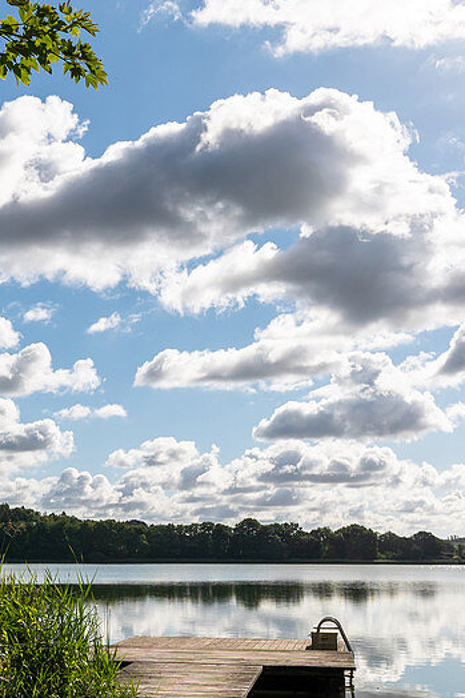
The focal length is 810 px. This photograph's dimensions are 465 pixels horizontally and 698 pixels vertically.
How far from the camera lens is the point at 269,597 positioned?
39248 millimetres

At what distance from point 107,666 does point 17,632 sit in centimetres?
112

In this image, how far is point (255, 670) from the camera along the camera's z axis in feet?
39.2

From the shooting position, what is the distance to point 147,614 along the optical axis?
2751 centimetres

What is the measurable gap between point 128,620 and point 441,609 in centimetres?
1776

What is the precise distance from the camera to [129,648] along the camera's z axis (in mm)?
13985

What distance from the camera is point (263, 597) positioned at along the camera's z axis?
3911cm

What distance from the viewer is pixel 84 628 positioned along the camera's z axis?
30.4ft

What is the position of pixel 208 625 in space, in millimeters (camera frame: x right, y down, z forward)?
(-766, 8393, 24251)

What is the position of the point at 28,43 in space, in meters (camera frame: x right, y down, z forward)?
(-0.78, -1.15, 3.05)

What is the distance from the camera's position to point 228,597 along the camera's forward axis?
3875cm

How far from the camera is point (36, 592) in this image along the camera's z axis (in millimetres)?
9566

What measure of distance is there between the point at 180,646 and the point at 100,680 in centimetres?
572

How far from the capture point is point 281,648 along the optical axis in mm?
15125

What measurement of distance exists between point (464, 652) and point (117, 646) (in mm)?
12550

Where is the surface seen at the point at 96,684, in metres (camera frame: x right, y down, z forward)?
(-1.53, 3.77, 8.81)
